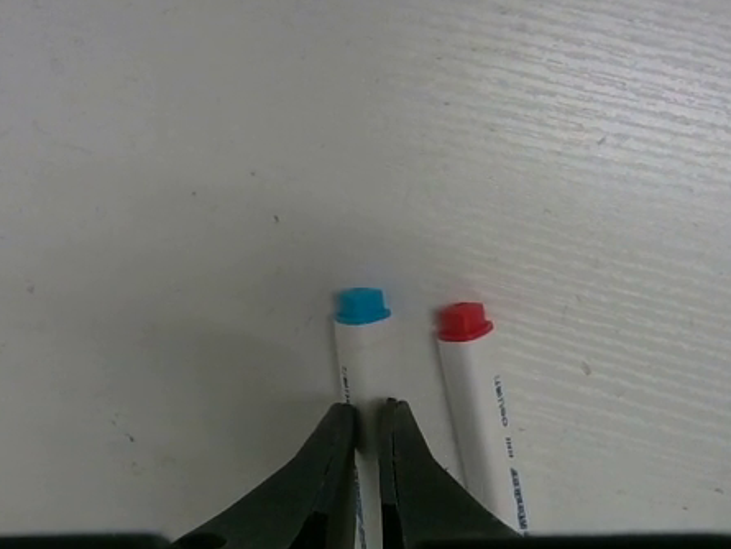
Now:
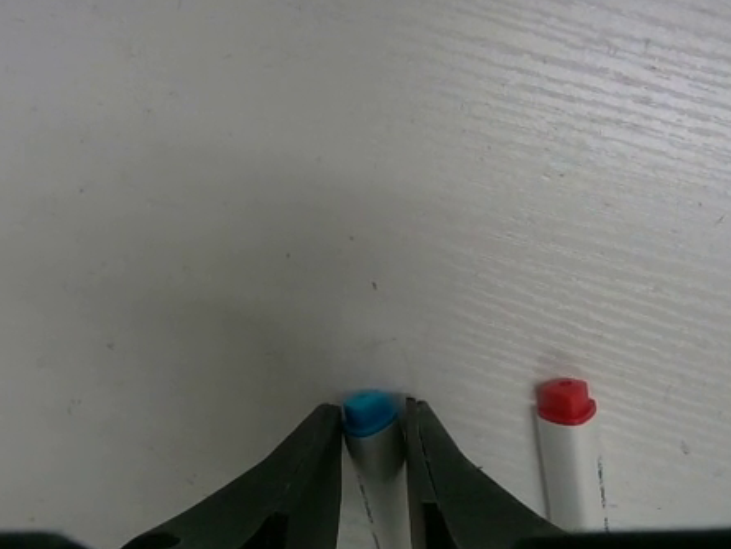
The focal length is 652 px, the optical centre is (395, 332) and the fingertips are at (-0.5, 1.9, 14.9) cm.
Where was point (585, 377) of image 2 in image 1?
[482, 300]
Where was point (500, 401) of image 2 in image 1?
[401, 327]
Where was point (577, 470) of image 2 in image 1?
[473, 386]
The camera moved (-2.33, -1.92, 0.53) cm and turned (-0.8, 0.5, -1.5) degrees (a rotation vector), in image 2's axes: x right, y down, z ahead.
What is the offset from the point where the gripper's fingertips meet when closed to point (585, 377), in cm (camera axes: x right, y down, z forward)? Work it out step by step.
Match in image 1: (482, 300)
Lens distortion: small
Corrected for the turn = (482, 300) rotated by (0.8, -0.5, 1.5) degrees = (477, 293)
Parallax in x = 477 - 585 = -108 px
Pixels from centre = 477 - 395 = 82 px
Depth = (focal length · move right - pixels from centre · move ahead) / parallax = (652 · (-2.33) - 82 · 0.53) / (-108) = (-1519.16 - 43.46) / (-108) = -1562.62 / (-108) = 14.5 cm
Right of the camera = (x - centre x) · depth / focal length = (585 - 395) · 14.5 / 652 = 4.2 cm
Down from the camera = (y - centre y) · depth / focal length = (377 - 332) · 14.5 / 652 = 1.0 cm
Offset = (right, down, depth) - fingertips = (4.2, 1.0, 14.5) - (-0.5, 1.9, 14.9) = (4.7, -0.9, -0.4) cm
Is that point where the fingertips would close? maybe
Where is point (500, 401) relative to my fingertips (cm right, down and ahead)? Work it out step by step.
Match in image 1: (401, 327)
Lens distortion: small
Corrected for the turn = (401, 327) rotated by (0.8, -0.5, 1.5) degrees = (396, 318)
Parallax in x = 396 - 500 = -104 px
Pixels from centre = 396 - 395 = 1 px
Depth = (focal length · move right - pixels from centre · move ahead) / parallax = (652 · (-2.33) - 1 · 0.53) / (-104) = (-1519.16 - 0.53) / (-104) = -1519.69 / (-104) = 14.6 cm
Right of the camera = (x - centre x) · depth / focal length = (500 - 395) · 14.6 / 652 = 2.4 cm
Down from the camera = (y - centre y) · depth / focal length = (401 - 332) · 14.6 / 652 = 1.5 cm
Offset = (right, down, depth) - fingertips = (2.4, 1.5, 14.6) - (-0.5, 1.9, 14.9) = (2.9, -0.4, -0.3) cm
Is that point where the fingertips would close? maybe
